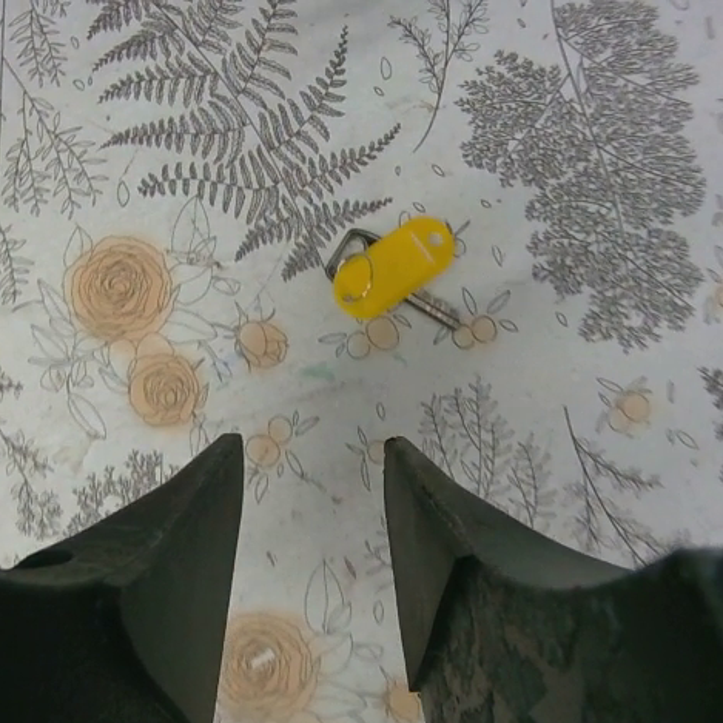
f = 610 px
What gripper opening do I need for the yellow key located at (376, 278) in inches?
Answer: I'd say 0.9in.
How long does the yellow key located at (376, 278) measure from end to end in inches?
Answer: About 1.9in, I think.
